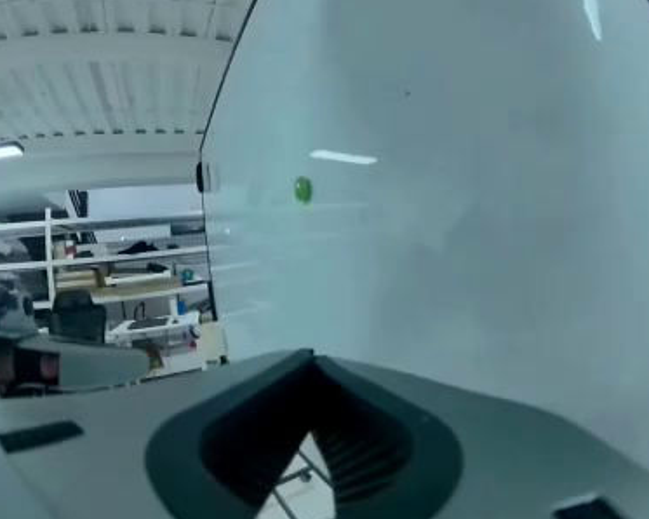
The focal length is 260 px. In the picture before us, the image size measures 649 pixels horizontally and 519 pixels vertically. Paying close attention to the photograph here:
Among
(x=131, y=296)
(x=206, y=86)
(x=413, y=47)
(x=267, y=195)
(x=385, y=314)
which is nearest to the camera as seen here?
(x=413, y=47)

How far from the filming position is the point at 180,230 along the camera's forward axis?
2979mm

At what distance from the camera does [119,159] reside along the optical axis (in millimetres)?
2521

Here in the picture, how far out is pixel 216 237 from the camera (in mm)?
808

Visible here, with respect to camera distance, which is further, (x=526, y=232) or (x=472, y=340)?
(x=472, y=340)

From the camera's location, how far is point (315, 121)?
25.9cm

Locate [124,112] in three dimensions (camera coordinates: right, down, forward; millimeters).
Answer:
(-2144, -1487, 2074)

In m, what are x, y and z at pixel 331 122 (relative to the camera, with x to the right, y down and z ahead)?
(0.008, -0.136, 0.239)

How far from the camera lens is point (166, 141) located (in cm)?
272.0

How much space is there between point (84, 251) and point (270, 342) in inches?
122.21

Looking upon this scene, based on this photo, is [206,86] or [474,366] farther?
[206,86]

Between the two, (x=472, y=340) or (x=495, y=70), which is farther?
(x=472, y=340)

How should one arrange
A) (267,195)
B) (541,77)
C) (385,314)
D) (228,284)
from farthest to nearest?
(228,284), (267,195), (385,314), (541,77)

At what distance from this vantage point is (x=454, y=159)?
146mm

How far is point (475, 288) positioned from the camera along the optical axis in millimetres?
153

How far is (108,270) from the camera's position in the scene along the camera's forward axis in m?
2.338

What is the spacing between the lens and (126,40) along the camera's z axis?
1.189m

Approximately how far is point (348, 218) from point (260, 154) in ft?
0.819

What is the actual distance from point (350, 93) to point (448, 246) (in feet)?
0.522

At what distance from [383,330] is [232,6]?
215.4 cm

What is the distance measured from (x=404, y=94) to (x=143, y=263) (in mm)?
3121

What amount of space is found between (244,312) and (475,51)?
2.094 ft

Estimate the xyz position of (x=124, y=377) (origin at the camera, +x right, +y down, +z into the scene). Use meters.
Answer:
(-0.149, 0.095, 0.166)
